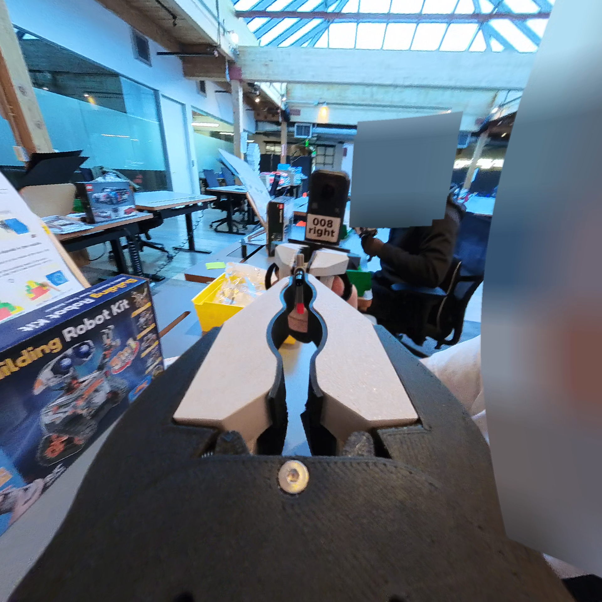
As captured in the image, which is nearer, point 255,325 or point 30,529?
point 255,325

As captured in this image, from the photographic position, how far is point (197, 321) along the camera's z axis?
74.9 cm

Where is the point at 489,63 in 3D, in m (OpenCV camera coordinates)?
(3.488, -4.392, 4.671)

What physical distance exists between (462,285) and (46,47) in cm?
569.4

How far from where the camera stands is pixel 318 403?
0.071m

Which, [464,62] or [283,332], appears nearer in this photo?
[283,332]

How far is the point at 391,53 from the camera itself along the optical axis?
4.943 meters

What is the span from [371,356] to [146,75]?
7093 millimetres

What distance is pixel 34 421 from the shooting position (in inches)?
12.48

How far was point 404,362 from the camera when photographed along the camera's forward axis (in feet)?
0.262

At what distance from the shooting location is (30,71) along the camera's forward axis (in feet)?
10.568

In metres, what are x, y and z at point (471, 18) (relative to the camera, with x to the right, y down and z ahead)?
(2.950, -4.902, 4.380)

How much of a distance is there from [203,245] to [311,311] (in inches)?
163.54

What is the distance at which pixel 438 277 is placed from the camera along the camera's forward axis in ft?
3.589

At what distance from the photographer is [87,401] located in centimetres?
38.2

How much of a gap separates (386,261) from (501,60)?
6.333 m

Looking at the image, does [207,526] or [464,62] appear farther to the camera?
[464,62]

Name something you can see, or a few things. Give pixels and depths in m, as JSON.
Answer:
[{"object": "blue kit box", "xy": [75, 374], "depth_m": 0.356}, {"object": "printed sheet", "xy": [26, 254], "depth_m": 0.415}, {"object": "grey table", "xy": [172, 303], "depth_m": 0.841}, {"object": "yellow bin", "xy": [211, 306], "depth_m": 0.650}, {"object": "person", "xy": [417, 260], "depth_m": 1.100}]
